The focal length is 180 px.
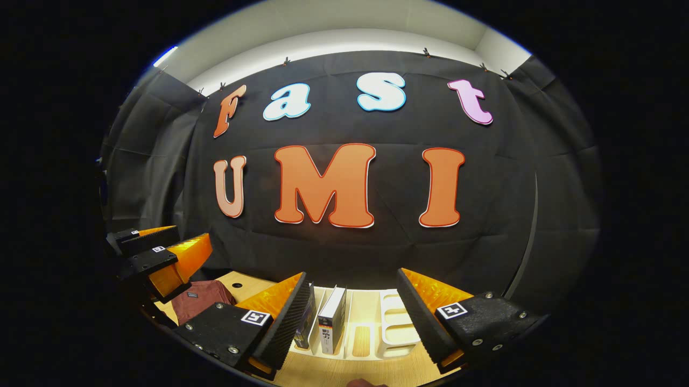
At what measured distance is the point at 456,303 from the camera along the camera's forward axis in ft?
0.215

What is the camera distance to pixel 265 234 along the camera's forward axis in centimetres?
64.8

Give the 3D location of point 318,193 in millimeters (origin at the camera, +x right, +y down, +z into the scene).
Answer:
(-86, -15, 564)

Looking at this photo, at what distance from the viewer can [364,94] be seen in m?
0.551

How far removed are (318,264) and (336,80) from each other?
853mm

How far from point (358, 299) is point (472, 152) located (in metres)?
0.688

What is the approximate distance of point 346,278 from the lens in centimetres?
64.0

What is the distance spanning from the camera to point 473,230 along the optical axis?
20.41 inches

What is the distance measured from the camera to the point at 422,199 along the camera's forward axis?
522mm

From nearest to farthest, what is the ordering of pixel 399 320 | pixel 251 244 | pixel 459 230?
1. pixel 399 320
2. pixel 459 230
3. pixel 251 244

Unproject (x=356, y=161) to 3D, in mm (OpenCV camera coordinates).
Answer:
(34, -129, 534)

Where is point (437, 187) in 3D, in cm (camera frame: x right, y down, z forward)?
(30.0, -3.7, 51.0)

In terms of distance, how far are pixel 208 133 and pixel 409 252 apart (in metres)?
1.225

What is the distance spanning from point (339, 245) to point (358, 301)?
0.233 metres

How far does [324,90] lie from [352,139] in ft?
0.971

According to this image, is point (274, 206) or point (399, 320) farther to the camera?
point (274, 206)

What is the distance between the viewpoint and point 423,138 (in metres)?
0.518

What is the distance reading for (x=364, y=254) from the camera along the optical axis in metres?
0.587

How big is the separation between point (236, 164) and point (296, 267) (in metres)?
0.562

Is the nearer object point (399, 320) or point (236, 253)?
point (399, 320)

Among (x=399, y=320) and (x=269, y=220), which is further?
(x=269, y=220)

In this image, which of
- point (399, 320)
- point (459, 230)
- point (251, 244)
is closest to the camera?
point (399, 320)

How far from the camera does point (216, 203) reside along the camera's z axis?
71.5cm
